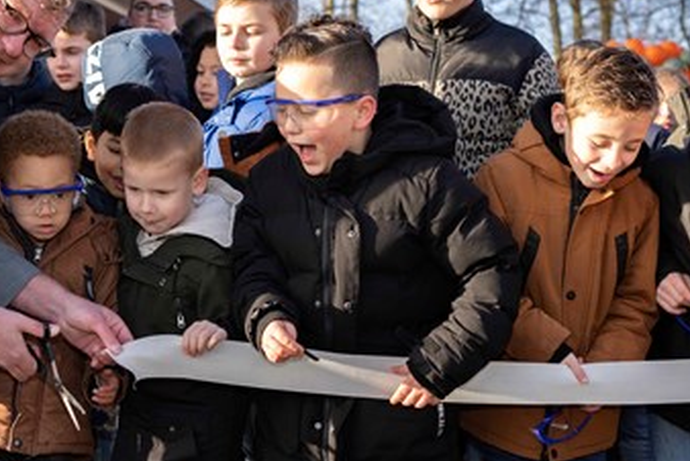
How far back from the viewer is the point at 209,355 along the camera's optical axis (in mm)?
3628

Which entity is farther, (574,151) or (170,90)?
(170,90)

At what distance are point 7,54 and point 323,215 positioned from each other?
38.7 inches

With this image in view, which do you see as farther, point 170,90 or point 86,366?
point 170,90

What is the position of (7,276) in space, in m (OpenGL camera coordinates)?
(-0.99, -0.13, -3.69)

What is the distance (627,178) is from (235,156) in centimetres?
129

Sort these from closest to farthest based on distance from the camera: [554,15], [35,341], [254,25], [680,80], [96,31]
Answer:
[35,341] < [254,25] < [96,31] < [680,80] < [554,15]

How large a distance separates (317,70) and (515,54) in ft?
4.18

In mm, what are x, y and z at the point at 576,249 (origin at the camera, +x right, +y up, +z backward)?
(671, -58, -3798)

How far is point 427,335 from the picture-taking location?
11.7ft

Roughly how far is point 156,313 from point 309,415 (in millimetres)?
568

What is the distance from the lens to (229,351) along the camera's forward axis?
365 centimetres

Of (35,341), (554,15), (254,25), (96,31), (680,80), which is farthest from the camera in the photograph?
(554,15)

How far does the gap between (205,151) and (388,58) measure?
1012mm

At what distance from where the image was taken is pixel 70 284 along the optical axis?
3.85 metres

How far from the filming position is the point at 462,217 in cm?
354

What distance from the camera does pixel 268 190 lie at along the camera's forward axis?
147 inches

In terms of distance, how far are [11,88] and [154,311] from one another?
183cm

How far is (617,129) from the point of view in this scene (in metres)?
3.65

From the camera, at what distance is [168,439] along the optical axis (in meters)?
3.67

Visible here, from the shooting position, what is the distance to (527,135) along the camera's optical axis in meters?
3.93

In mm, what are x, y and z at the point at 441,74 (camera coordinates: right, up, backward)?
(348, 565, -4709)

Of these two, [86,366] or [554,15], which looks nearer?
[86,366]
